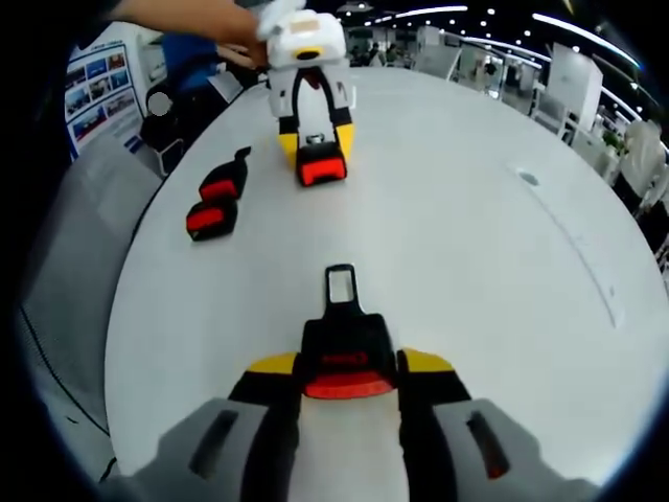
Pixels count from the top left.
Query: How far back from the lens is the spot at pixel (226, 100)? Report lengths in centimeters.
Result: 77.0 cm
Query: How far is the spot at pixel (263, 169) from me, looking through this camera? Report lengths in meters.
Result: 0.265 m
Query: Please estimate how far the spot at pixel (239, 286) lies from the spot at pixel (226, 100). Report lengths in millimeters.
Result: 1104 mm
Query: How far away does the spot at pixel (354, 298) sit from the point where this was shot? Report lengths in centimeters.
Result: 13.8 cm
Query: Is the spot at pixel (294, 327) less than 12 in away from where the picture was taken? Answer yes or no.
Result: yes
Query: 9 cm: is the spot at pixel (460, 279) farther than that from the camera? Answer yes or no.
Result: yes
